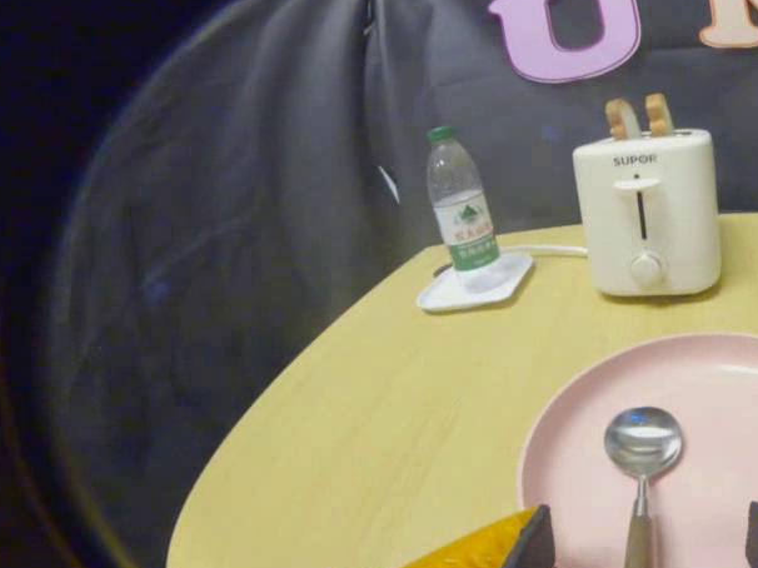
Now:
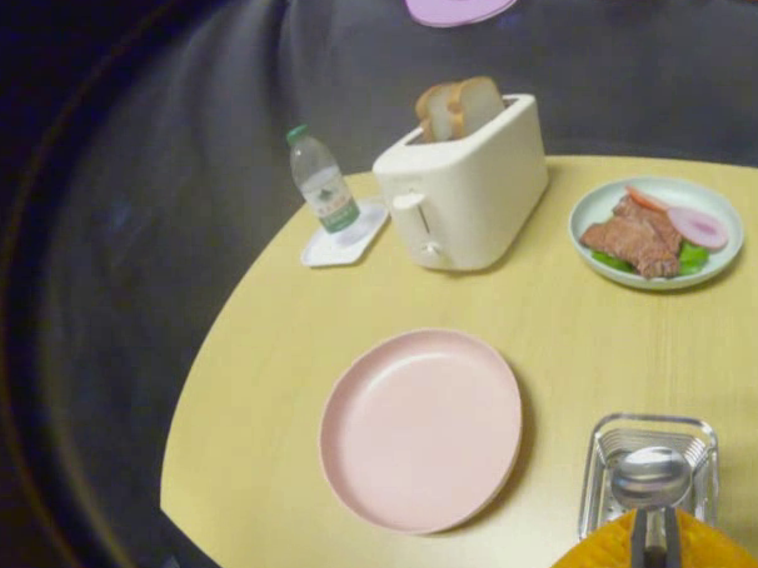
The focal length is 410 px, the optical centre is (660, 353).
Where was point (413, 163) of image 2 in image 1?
[634, 146]
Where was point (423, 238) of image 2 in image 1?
[635, 246]
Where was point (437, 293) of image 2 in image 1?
[641, 322]
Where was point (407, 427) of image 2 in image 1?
[681, 463]
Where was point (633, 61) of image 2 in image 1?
[756, 120]
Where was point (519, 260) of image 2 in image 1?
[733, 288]
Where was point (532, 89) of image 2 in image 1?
hidden
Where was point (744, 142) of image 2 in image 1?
out of view
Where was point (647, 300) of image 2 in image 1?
out of view
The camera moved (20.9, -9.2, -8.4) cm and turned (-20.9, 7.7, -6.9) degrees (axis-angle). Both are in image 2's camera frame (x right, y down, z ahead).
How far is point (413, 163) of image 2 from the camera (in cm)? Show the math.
Same point in image 1: (634, 146)
Lens distortion: too large to triangulate
Depth ≈ 29.1 cm
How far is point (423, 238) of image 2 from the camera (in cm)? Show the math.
Same point in image 1: (635, 246)
Lens distortion: too large to triangulate
Depth ≈ 37.4 cm
